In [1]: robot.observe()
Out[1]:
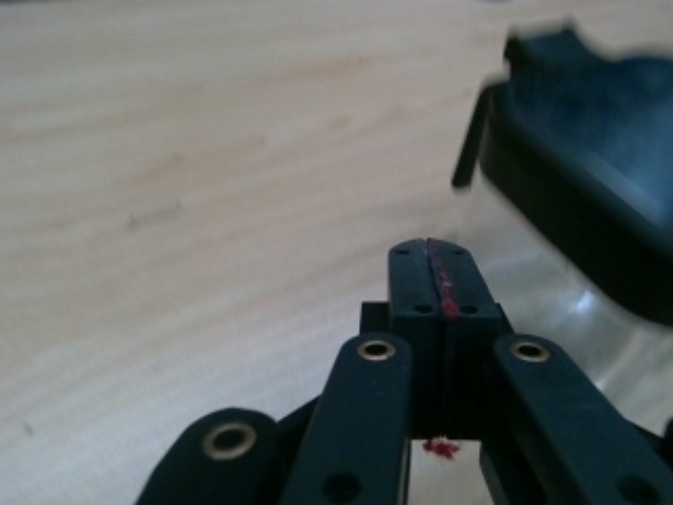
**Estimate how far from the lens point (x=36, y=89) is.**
Depth: 27.9 centimetres.

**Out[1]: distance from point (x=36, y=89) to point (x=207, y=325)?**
Just about 20.6 centimetres.

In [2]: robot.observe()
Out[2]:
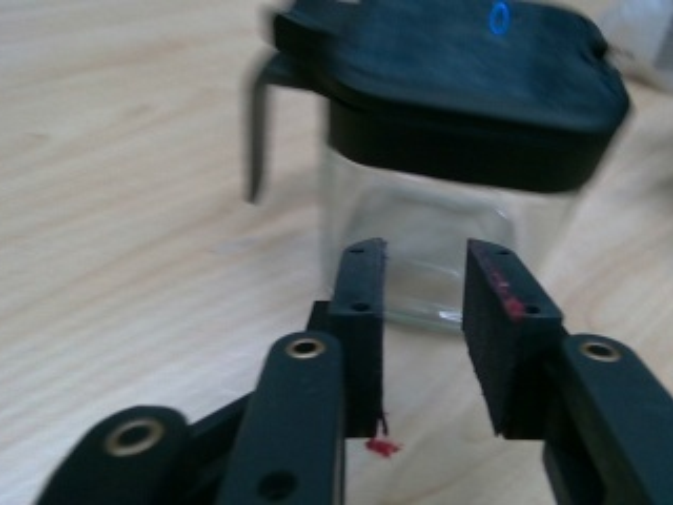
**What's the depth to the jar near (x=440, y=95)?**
Somewhere near 10.0 centimetres.

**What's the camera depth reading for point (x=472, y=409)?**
Around 14.0 centimetres.

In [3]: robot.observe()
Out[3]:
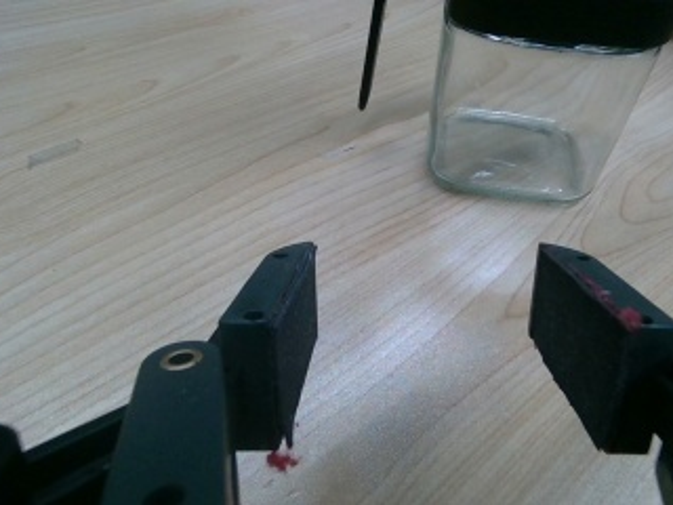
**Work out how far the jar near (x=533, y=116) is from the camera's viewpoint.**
Roughly 15.7 centimetres.

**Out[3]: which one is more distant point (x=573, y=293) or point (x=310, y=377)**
It's point (x=310, y=377).

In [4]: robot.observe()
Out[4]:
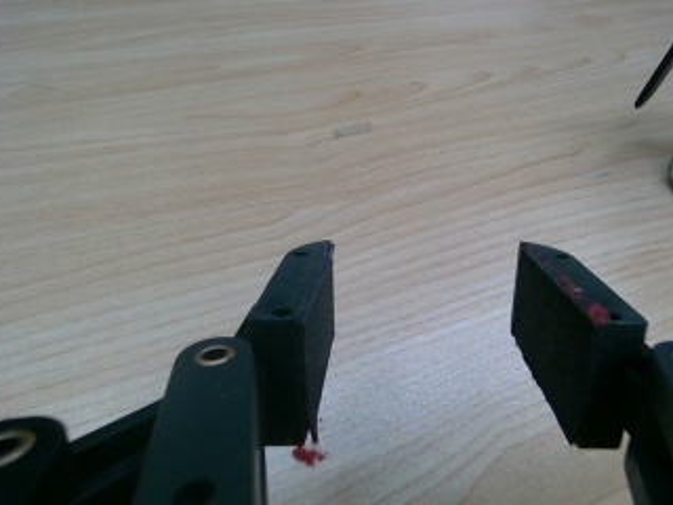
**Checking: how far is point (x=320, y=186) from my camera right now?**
The depth is 21.3 centimetres.

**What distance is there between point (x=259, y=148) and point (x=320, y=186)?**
Just about 4.4 centimetres.

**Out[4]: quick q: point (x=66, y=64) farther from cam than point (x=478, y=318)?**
yes

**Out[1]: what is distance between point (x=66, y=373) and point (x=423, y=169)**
17.1 centimetres or so.

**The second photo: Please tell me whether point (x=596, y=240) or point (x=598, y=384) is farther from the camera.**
Point (x=596, y=240) is the more distant one.

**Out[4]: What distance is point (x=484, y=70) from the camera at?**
The camera is 29.8 centimetres from point (x=484, y=70).

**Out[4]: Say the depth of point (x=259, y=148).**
Approximately 23.5 centimetres.

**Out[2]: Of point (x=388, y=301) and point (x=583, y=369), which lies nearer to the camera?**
Point (x=583, y=369) is the nearer one.

